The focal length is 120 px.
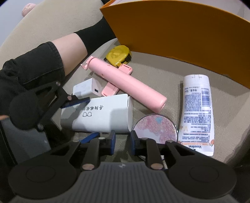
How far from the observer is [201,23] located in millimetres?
99

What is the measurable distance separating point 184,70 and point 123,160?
18.8 cm

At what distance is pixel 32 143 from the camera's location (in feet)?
0.353

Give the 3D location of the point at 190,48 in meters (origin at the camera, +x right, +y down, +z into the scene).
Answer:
(0.106, -0.092, 0.152)

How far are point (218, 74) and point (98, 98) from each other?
0.229 metres

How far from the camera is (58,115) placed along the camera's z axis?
27.1 cm

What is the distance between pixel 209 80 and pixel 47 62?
0.329m

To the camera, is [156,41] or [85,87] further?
[85,87]

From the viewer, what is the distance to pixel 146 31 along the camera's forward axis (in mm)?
169

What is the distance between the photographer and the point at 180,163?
0.055 m

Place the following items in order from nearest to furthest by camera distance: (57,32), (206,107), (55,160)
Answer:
(55,160), (206,107), (57,32)

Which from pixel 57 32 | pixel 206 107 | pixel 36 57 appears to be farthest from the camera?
pixel 57 32

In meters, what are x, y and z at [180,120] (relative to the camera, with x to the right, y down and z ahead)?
(0.080, 0.023, 0.153)

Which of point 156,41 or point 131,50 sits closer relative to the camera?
point 156,41

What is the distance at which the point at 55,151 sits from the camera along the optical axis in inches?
2.64

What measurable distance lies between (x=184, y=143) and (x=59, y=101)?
0.615 ft

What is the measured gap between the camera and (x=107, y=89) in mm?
224

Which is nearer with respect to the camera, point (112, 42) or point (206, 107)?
point (206, 107)

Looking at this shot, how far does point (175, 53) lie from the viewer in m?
0.183

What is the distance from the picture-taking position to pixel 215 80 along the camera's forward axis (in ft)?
0.503

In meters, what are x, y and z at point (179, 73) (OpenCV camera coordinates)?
(0.095, -0.056, 0.184)

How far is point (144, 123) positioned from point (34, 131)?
0.153m
